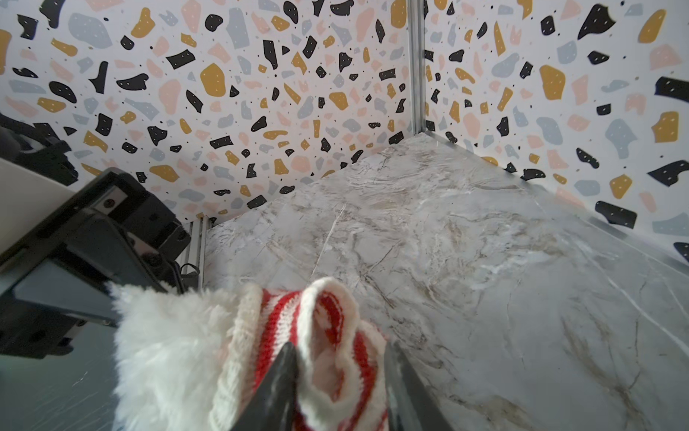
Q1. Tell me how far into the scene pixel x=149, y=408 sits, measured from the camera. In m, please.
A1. 0.092

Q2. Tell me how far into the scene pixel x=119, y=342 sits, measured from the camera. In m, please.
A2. 0.106

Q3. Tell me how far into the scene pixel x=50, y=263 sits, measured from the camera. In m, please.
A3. 0.123

